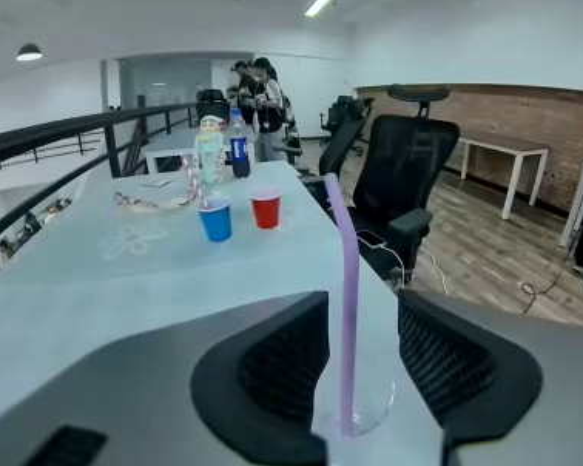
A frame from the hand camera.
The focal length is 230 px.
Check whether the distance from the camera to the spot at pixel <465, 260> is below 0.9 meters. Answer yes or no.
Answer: No.
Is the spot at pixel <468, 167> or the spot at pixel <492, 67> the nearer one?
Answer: Going with the spot at pixel <492, 67>.
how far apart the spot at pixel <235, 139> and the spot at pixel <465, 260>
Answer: I get 1.72 meters.
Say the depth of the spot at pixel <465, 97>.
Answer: The spot at pixel <465, 97> sits about 2.35 meters away.
